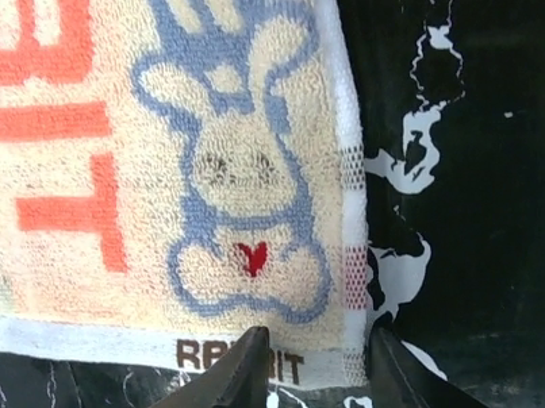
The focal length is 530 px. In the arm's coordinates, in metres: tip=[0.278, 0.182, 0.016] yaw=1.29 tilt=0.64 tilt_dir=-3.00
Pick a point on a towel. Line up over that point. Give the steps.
Towel: at (125, 169)
Where the gripper would land: (320, 339)
Gap right in the image ≈ -0.056 m
Gap up in the image ≈ 0.047 m
Image right, in the arm's axes = (cos(yaw), sin(yaw)) = (cos(1.29), sin(1.29)) = (0.277, 0.961)
Image up, in the arm's axes = (-sin(yaw), cos(yaw)) = (-0.961, 0.277)
Move = gap right * image right + gap up * image up = -0.056 * (0.277, 0.961) + 0.047 * (-0.961, 0.277) = (-0.061, -0.041) m
Goal = tip + move = (0.278, 0.182) + (-0.061, -0.041) = (0.217, 0.141) m
Length of the move = sqrt((-0.061)^2 + (-0.041)^2) = 0.073 m
Lined up to begin with (within 0.02 m)? 0.073 >= 0.02, so no
